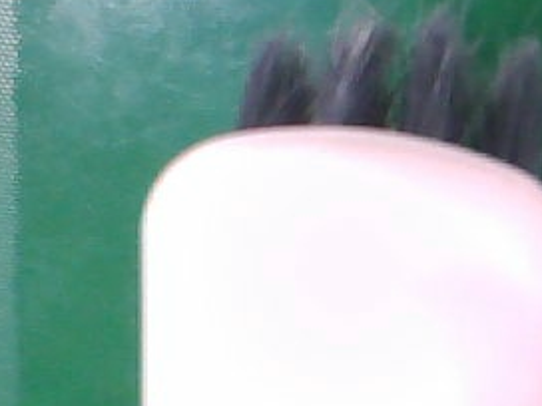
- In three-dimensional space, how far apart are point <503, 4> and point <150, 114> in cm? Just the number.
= 7.0
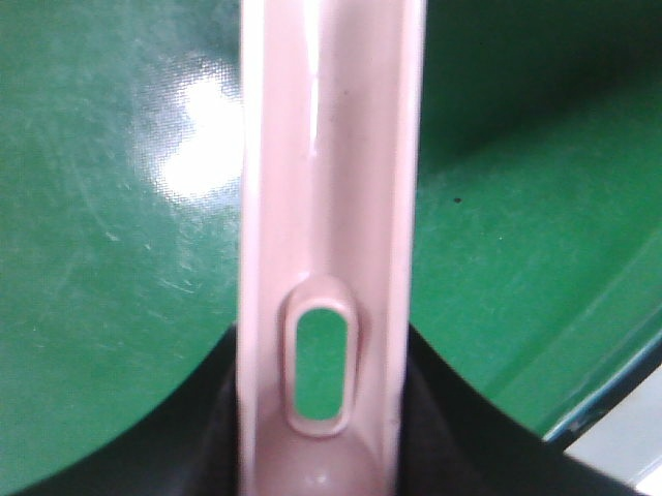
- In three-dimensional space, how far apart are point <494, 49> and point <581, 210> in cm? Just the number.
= 6.8
